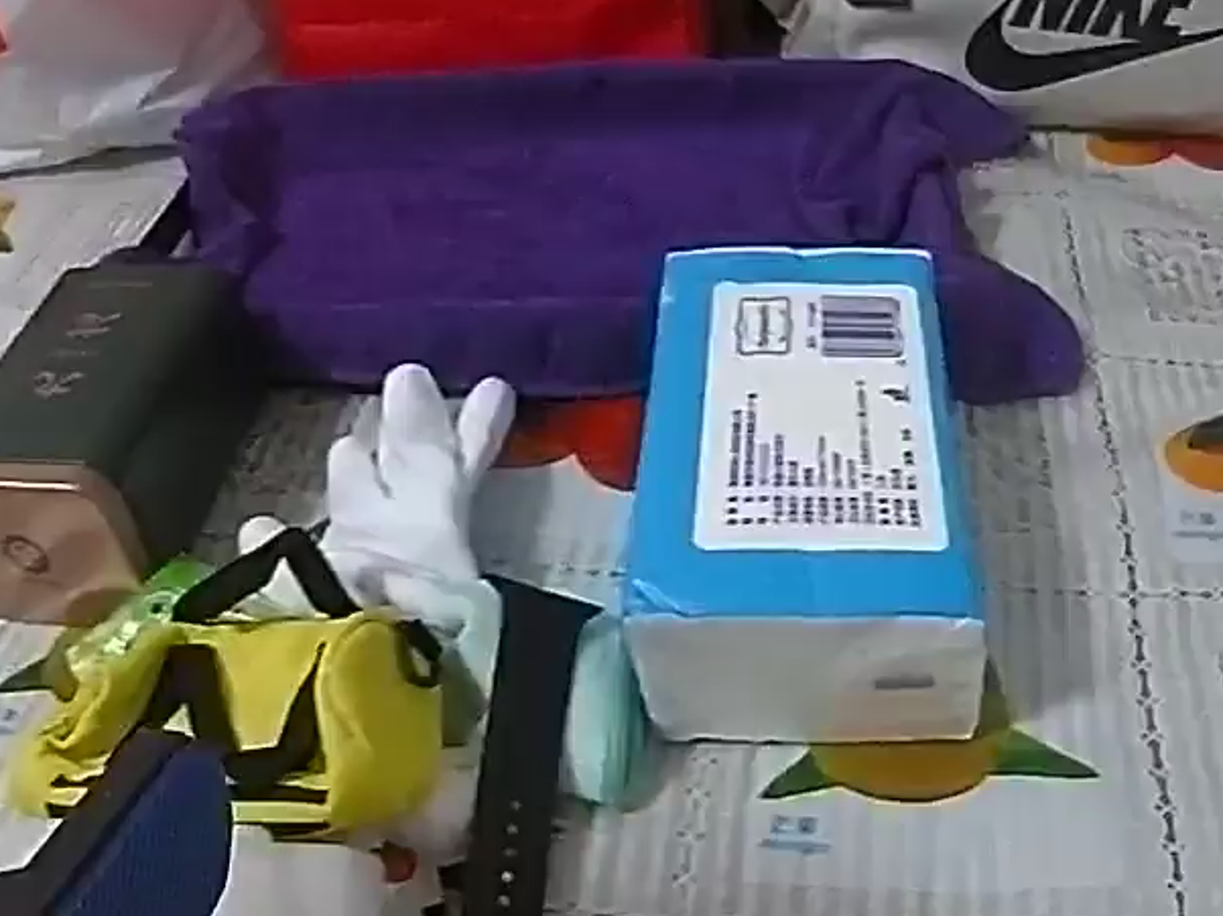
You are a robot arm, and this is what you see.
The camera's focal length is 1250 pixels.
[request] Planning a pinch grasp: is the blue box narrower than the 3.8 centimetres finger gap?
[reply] No
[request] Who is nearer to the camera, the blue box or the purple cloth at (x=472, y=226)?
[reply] blue box
